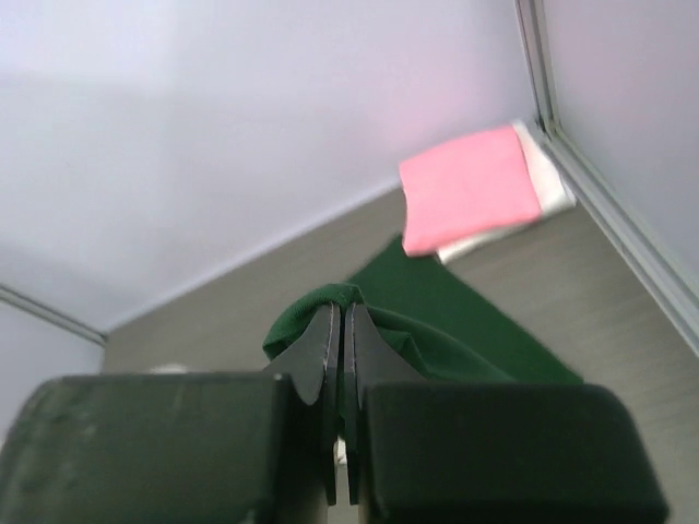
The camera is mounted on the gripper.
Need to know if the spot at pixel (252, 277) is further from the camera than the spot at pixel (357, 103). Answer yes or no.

Yes

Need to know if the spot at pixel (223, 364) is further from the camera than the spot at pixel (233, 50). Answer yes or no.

Yes

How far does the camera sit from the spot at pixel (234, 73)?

Roughly 67.8 cm

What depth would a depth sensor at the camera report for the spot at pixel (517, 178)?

Roughly 69.0 cm

